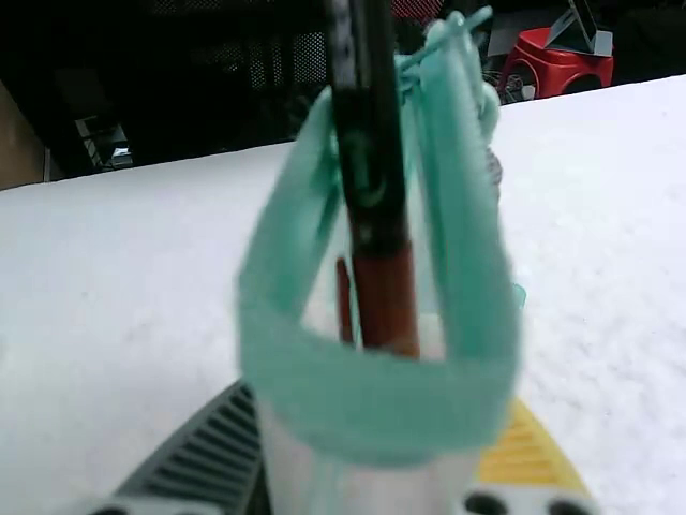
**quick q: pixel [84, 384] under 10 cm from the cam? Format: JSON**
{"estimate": false}

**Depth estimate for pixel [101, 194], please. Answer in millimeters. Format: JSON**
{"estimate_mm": 437}

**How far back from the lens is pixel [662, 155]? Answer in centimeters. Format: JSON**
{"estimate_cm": 47.2}

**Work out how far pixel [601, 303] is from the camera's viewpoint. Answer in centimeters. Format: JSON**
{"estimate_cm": 33.4}

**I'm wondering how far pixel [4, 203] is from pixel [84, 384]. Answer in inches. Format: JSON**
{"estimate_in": 9.2}

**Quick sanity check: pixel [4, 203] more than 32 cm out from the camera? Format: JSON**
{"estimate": true}

